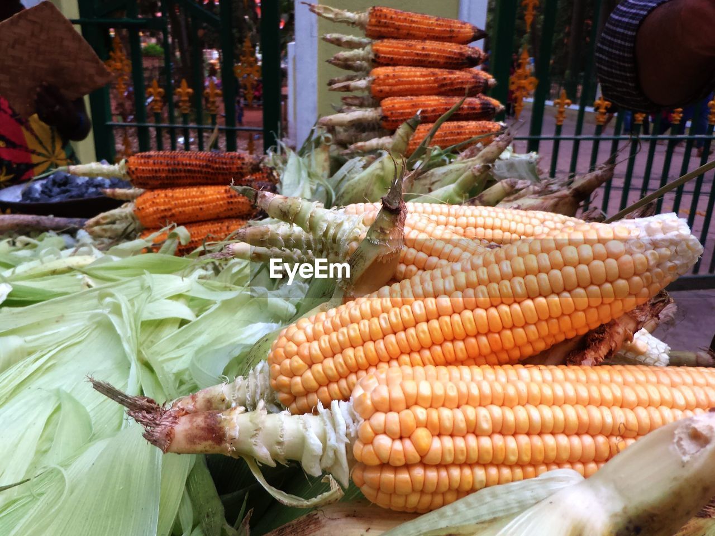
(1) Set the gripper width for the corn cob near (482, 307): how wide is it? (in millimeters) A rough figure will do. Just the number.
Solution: 43
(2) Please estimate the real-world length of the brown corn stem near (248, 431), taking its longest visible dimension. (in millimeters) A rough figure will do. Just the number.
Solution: 96
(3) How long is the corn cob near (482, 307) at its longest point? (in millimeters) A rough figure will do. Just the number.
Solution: 184
